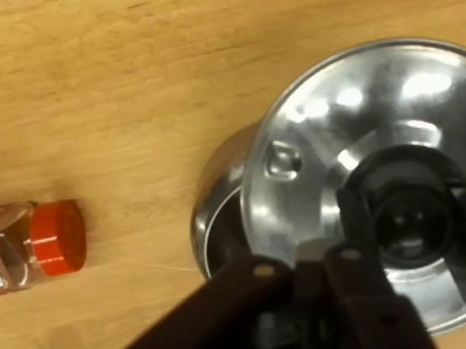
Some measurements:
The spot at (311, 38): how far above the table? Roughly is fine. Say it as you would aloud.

zero centimetres

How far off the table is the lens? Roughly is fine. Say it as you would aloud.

thirty-five centimetres

